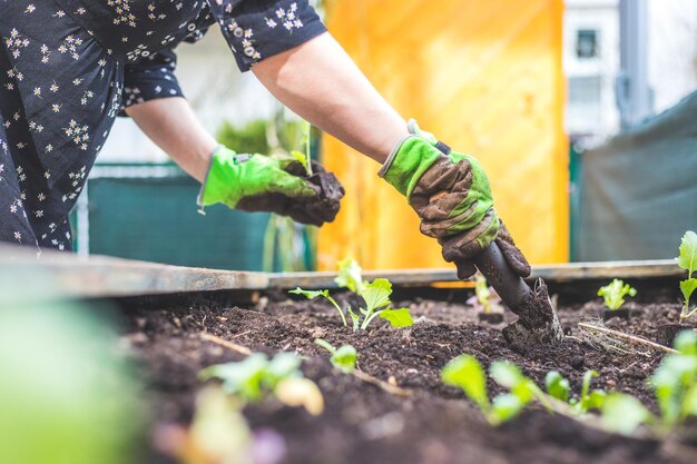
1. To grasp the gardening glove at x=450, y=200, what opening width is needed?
9.9 centimeters
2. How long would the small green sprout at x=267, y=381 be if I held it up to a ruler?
9.9 centimeters
